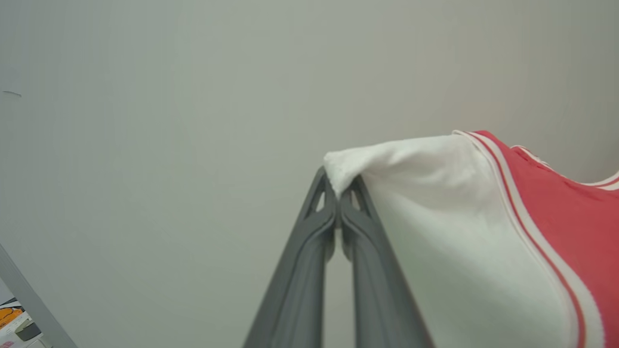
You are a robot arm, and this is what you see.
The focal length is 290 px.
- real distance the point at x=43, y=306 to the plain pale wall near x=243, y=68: 332 mm
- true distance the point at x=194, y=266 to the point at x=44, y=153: 190 mm
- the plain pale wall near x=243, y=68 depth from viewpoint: 296 mm
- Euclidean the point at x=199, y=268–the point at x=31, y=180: 192 mm
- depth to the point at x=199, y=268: 336 mm
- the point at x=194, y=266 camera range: 336 mm
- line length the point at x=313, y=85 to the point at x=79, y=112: 236 mm
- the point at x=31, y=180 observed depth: 301 mm
